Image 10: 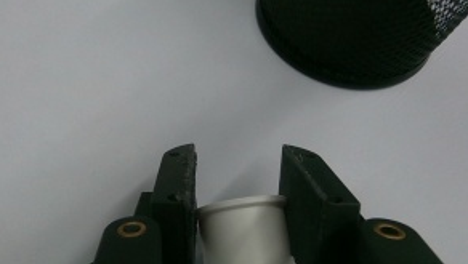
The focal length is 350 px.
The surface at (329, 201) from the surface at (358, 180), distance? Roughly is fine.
7 cm
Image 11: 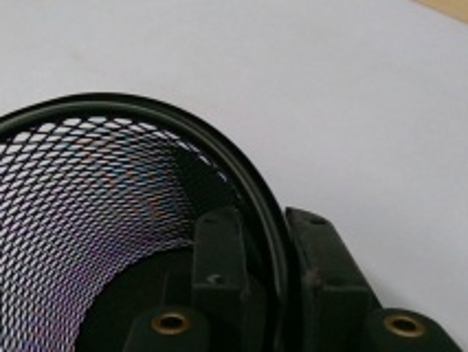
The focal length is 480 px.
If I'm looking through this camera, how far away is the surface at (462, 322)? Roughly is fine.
20 cm
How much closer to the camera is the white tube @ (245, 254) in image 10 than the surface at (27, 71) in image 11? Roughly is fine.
21 cm
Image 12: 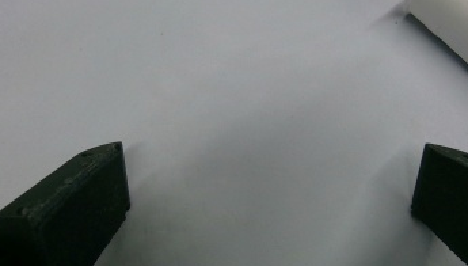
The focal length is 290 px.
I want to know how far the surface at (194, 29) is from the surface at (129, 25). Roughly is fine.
3 cm
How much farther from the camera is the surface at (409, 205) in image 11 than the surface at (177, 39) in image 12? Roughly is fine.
10 cm
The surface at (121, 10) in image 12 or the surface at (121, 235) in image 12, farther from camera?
The surface at (121, 10) in image 12
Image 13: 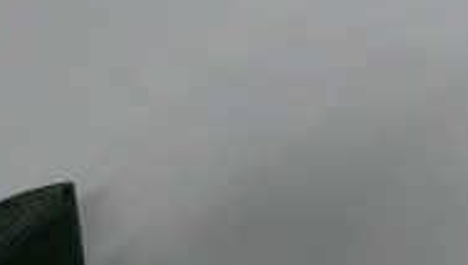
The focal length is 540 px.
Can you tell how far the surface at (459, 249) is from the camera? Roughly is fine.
9 cm
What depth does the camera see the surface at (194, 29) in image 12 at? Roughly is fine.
13 cm
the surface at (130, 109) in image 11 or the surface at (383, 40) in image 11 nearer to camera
The surface at (130, 109) in image 11
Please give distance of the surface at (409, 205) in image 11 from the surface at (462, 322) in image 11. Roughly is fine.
6 cm
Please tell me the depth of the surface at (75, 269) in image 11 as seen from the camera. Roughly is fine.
18 cm
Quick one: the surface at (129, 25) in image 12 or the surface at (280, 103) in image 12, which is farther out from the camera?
The surface at (129, 25) in image 12
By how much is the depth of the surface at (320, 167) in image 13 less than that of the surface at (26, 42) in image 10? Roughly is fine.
4 cm
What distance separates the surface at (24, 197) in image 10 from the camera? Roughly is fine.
11 cm
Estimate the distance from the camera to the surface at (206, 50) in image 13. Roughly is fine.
12 cm
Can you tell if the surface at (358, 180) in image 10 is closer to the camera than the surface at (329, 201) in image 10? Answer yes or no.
No
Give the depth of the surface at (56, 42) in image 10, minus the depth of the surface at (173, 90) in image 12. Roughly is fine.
3 cm
